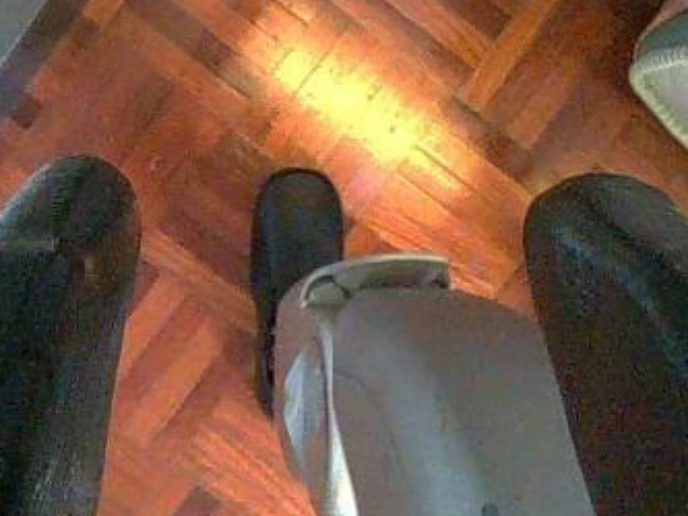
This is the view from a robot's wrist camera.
**how far is the surface at (x=629, y=314) from the surface at (x=184, y=23) in real life
Give it in m.**
0.587

**Is the surface at (x=366, y=294) nearer to the point the photo was taken from than the surface at (x=629, y=314)? Write 1 for yes and 0 for no.**
0

**Measure the straight-line distance from the surface at (x=228, y=310) to the surface at (x=366, y=294). Give it in m.**
0.362

**Is the gap between the camera and the surface at (x=36, y=492) smaller than 0.1 m? Write 1 for yes and 0 for no.**
1

**At what distance from the camera does the surface at (x=614, y=135) appear, in m?**
0.664

**the depth at the surface at (x=614, y=44), in m?**
0.659

**Estimate depth: the surface at (x=184, y=23). Give it in m.**
0.617

**Find the distance between the surface at (x=614, y=135) and the surface at (x=36, y=492). Give it in m.**
0.655

